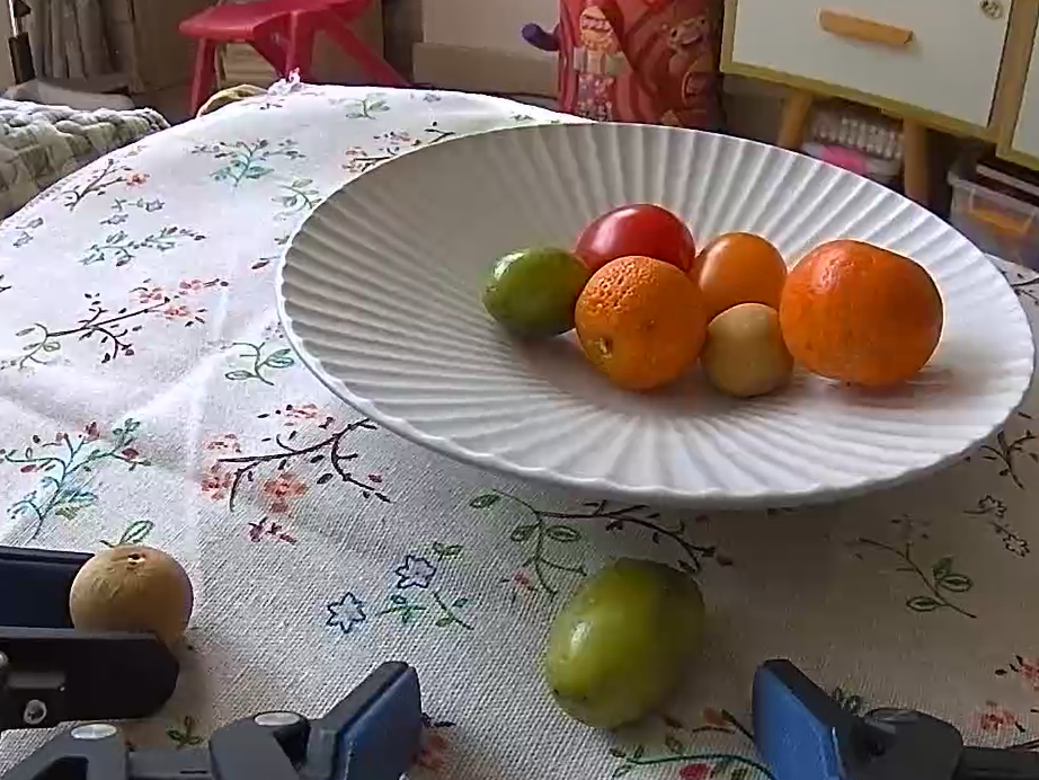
In the camera image, the green oval fruit at pixel x=621, y=640 is present on which side of the small brown fruit at pixel x=131, y=594: right or left?
right
If you extend the line from the small brown fruit at pixel x=131, y=594 through the green oval fruit at pixel x=621, y=640 beyond the green oval fruit at pixel x=621, y=640, does it keep heading right or left horizontally?
right
